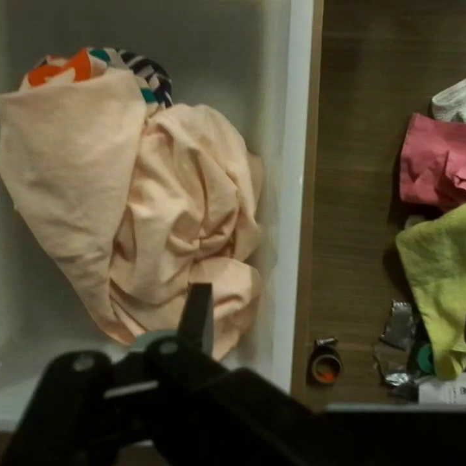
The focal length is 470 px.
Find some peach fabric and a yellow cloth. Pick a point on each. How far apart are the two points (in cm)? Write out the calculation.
Peach fabric: at (134, 182), depth ≈ 35.1 cm
Yellow cloth: at (465, 250), depth ≈ 61.7 cm
Difference across the image ≈ 36.8 cm
Depth difference = 61.7 - 35.1 = 26.6 cm
Distance = √(difference across the image² + depth difference²) = √(36.8² + 26.6²) = 45.4 cm
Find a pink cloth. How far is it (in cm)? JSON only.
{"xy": [461, 157], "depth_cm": 62.2}
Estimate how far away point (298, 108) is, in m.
0.30
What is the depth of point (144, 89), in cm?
35.7
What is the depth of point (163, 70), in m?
0.37
